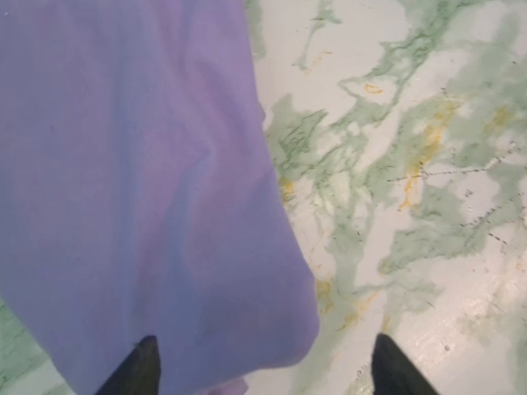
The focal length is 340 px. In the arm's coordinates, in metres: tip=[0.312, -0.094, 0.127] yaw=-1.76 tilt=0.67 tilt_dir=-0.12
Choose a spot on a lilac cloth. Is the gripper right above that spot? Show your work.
Lilac cloth: pixel (74, 88)
Spot straight below the gripper: (268, 288)
Offset right in the picture ≈ -0.105 m
Offset up in the picture ≈ 0.105 m
Picture right, in the arm's axes = (cos(yaw), sin(yaw)) = (cos(-1.76), sin(-1.76)) = (-0.188, -0.982)
Picture up, in the arm's axes = (-sin(yaw), cos(yaw)) = (0.982, -0.188)
Move = offset right · picture right + offset up · picture up = -0.105 · (-0.188, -0.982) + 0.105 · (0.982, -0.188) = (0.123, 0.083) m
Goal = tip + move = (0.312, -0.094) + (0.123, 0.083) = (0.435, -0.011) m
Distance to move = √(0.123² + 0.083²) = 0.148 m
Lined up (within 0.02 m)? 0.148 ≥ 0.02, so no
